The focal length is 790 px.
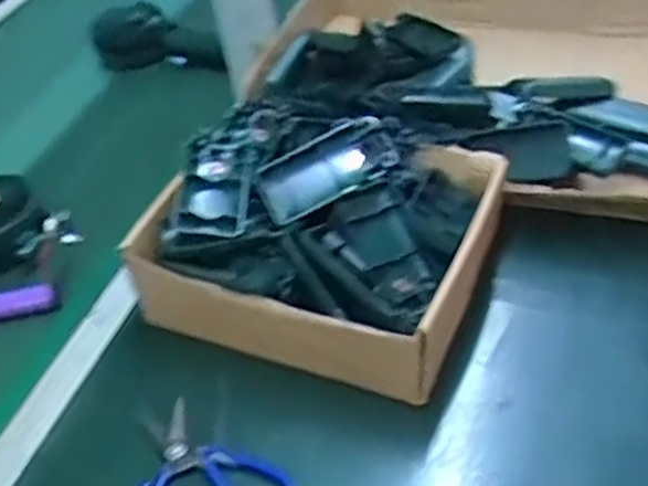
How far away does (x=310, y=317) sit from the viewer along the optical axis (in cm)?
46.1

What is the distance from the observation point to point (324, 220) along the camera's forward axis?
531 millimetres

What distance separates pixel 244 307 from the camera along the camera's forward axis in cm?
47.7

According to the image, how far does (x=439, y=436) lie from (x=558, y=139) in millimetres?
254

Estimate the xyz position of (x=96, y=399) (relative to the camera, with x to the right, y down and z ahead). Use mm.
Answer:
(-143, 99, 500)

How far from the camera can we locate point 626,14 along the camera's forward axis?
769 mm

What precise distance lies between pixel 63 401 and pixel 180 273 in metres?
0.114

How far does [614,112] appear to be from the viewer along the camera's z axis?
0.655m

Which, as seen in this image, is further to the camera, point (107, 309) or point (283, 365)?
point (107, 309)

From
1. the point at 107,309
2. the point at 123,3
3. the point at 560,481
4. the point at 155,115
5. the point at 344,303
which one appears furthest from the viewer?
the point at 123,3

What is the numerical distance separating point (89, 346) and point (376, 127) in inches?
9.76

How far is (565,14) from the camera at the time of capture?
2.561 ft

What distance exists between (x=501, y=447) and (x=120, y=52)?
62.9 cm

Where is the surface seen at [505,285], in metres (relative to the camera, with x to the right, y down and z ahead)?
(0.124, 0.029, 0.539)

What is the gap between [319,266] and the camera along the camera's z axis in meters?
0.489

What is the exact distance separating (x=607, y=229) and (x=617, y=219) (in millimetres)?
10

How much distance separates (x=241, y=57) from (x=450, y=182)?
10.03 inches

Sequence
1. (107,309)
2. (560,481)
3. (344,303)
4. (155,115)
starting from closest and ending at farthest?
(560,481)
(344,303)
(107,309)
(155,115)

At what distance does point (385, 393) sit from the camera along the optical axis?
48.6cm

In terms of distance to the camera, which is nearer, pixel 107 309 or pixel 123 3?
pixel 107 309

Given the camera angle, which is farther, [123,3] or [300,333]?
[123,3]

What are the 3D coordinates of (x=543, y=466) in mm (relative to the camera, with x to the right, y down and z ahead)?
(124, 127, 444)

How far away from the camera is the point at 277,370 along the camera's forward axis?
1.689ft
